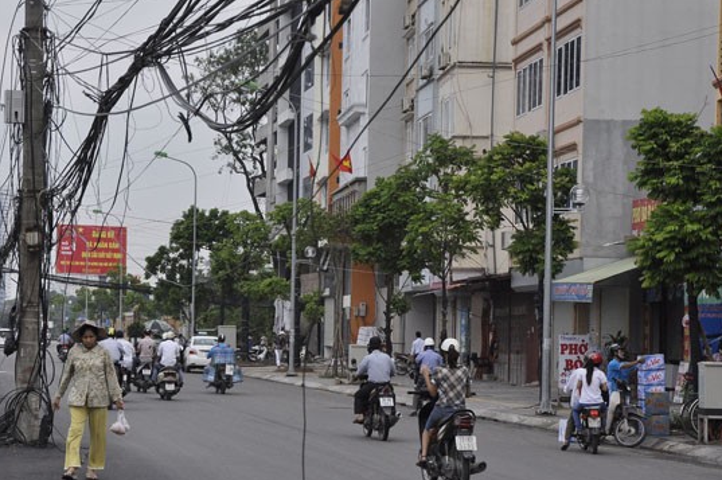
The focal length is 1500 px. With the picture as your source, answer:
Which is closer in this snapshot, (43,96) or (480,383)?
(43,96)

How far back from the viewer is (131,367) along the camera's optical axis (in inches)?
1486

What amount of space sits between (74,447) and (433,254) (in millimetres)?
29004

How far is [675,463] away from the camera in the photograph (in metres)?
22.2

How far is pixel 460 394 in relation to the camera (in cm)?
1633

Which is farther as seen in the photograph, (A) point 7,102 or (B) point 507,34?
(B) point 507,34

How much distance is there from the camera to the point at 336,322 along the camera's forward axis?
5705cm

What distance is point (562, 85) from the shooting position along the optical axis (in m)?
42.7

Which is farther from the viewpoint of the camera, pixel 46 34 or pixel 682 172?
pixel 682 172

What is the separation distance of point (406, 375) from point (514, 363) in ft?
31.6

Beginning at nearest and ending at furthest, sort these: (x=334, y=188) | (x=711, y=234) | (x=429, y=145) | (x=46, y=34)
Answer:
1. (x=46, y=34)
2. (x=711, y=234)
3. (x=429, y=145)
4. (x=334, y=188)

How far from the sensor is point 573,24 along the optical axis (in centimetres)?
4157

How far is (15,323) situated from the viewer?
844 inches

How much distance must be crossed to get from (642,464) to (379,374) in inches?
190

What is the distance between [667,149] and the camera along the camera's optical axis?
1024 inches

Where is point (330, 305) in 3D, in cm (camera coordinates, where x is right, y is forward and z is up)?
(-160, 7729, -340)

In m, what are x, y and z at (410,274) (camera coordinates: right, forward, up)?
(1.59, 48.03, -1.12)

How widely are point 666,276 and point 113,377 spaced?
1244 centimetres

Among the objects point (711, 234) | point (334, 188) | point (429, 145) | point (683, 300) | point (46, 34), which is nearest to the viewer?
point (46, 34)

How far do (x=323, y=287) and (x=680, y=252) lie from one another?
52.5 m

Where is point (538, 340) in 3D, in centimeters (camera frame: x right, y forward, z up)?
(542, 4578, -308)

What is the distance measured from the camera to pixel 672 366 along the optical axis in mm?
38095

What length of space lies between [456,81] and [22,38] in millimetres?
33566
